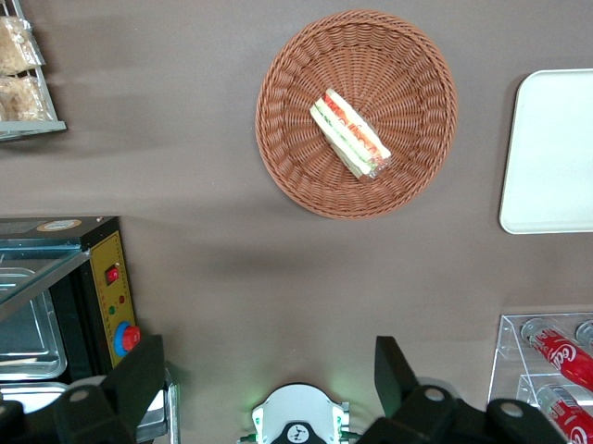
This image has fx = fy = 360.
What is the 3D position of the sandwich relative to the camera, given as x, y, z in metres with axes x right, y down, z forward?
=> (0.070, -0.127, 0.495)
Tell me the x, y and z of the metal lid as seen from the camera, in metres, with x right, y down, z forward.
=> (-0.419, 0.169, 0.557)
